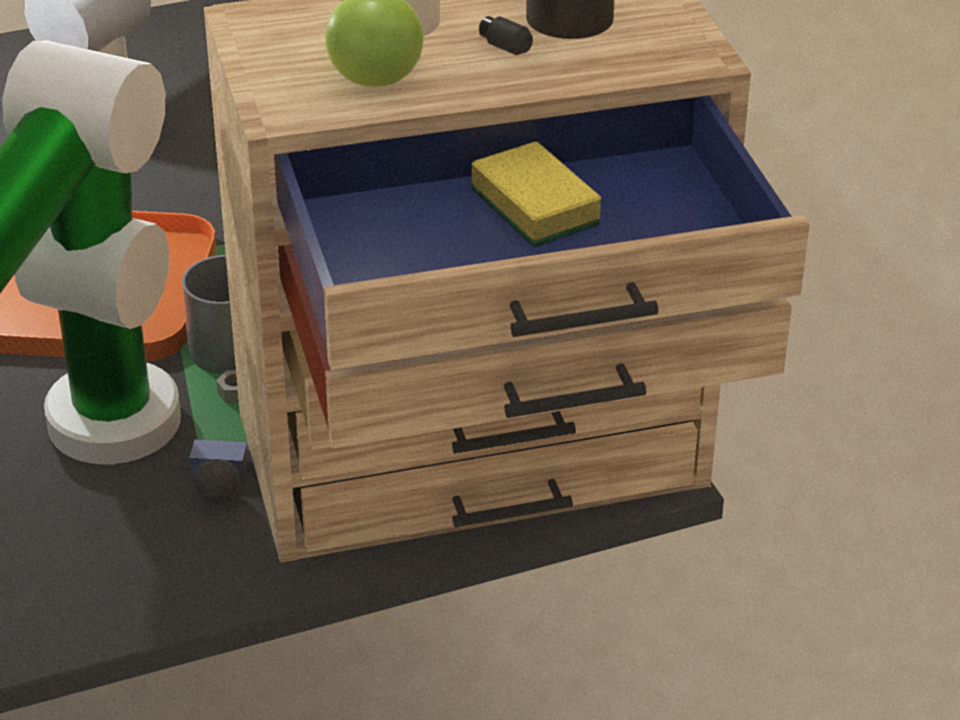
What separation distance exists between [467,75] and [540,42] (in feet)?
0.27

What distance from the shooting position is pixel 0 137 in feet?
8.13

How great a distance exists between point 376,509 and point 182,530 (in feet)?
0.64

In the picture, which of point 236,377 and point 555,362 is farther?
point 236,377

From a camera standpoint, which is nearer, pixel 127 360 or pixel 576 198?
pixel 576 198

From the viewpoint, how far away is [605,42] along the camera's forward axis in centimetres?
174.3

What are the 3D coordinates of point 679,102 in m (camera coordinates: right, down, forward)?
(0.169, -0.219, 1.745)

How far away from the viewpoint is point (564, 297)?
5.069 feet

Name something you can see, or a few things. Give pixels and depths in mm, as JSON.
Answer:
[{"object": "block", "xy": [219, 451], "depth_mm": 1990}]

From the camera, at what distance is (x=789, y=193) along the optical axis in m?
3.54

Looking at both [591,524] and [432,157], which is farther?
[591,524]

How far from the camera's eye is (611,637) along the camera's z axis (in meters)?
2.70

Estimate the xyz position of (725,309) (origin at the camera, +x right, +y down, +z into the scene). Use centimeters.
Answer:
(19.4, -4.0, 162.3)

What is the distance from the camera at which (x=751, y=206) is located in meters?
1.65

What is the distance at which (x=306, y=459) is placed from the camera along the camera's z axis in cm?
181.8

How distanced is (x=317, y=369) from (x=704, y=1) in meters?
2.62

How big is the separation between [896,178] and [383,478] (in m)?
1.94

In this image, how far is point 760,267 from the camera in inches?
62.09
